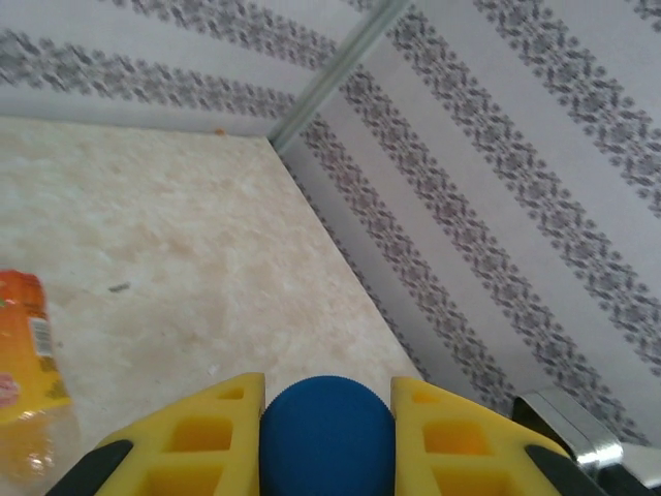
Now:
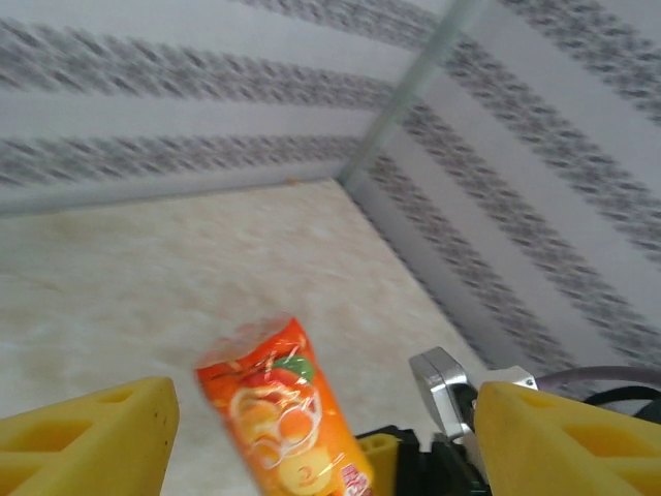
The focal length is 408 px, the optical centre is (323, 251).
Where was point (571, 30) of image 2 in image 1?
[512, 18]
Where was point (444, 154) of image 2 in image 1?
[380, 126]
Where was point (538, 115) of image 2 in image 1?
[473, 97]
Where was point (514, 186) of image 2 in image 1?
[443, 165]
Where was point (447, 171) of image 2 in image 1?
[381, 143]
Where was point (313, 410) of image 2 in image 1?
moved
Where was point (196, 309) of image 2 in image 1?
[96, 247]
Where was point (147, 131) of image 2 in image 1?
[50, 32]
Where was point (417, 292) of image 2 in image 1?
[339, 261]
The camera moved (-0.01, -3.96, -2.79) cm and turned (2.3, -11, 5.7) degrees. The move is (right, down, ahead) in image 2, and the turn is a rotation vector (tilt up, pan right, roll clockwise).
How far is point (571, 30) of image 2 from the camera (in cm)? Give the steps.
In image 1: (512, 18)
Lens distortion: small
Without the rotation = (512, 18) rotated by (-2.3, 11, -5.7) degrees = (584, -8)
Disparity in y = -8 - 30 = -38 px
Pixels from centre = -8 - 251 = -259 px
Depth = (focal length · move down - pixels from centre · move ahead) / disparity = (408 · (-3.96) - (-259) · (-2.79)) / (-38) = (-1615.68 - 722.61) / (-38) = -2338.29 / (-38) = 61.5 cm
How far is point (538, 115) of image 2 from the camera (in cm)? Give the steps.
In image 1: (473, 97)
Lens distortion: small
Without the rotation = (473, 97) rotated by (-2.3, 11, -5.7) degrees = (549, 83)
Disparity in y = 83 - 115 = -32 px
Pixels from centre = 83 - 251 = -168 px
Depth = (focal length · move down - pixels from centre · move ahead) / disparity = (408 · (-3.96) - (-168) · (-2.79)) / (-32) = (-1615.68 - 468.72) / (-32) = -2084.4 / (-32) = 65.1 cm
